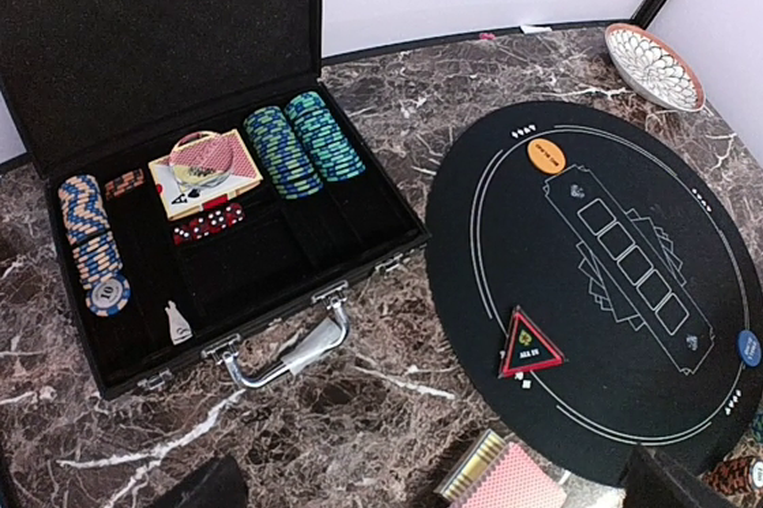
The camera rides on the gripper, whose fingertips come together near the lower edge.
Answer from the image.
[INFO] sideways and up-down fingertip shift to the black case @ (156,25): 22.5 centimeters to the left, 11.9 centimeters up
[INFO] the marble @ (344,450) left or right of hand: left
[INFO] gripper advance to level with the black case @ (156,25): 29.4 centimeters
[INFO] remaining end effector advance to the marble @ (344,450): 17.1 centimeters
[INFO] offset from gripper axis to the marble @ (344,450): 6.5 centimeters to the left, 19.4 centimeters down
